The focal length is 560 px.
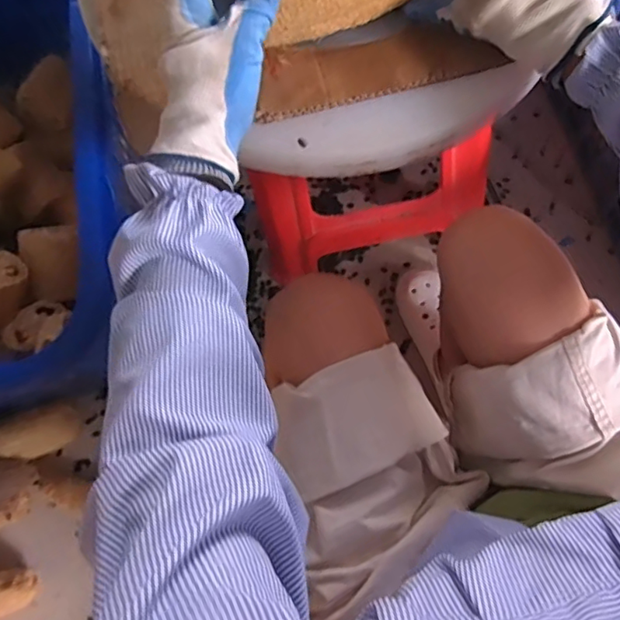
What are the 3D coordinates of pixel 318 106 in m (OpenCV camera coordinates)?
(0.008, -0.164, 0.442)

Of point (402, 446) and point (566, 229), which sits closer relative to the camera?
point (402, 446)

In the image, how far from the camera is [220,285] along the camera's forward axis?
0.355m

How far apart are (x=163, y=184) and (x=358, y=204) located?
2.124 feet

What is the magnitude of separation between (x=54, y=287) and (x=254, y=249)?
30.2 centimetres

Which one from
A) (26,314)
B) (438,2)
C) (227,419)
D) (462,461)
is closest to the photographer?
(227,419)

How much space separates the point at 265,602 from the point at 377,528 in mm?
187

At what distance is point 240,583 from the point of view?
268 mm

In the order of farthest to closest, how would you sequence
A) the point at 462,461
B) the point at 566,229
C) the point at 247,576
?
the point at 566,229 → the point at 462,461 → the point at 247,576

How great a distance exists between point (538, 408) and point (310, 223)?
44.2 cm

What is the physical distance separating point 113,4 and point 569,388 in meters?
0.494

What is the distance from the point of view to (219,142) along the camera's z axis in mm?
379

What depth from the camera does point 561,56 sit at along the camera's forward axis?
1.196 feet

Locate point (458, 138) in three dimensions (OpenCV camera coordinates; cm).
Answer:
(12.8, -14.7, 45.7)

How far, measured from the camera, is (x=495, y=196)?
930mm

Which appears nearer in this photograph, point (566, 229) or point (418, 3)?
point (418, 3)

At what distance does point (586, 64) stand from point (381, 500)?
35.0cm

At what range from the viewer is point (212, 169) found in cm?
37.4

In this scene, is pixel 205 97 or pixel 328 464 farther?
pixel 328 464

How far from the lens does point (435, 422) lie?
473mm

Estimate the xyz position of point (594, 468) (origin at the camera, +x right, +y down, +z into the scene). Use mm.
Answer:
(215, 119, 408)

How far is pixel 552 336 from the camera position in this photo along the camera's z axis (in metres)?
0.408

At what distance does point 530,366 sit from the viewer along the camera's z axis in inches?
16.15
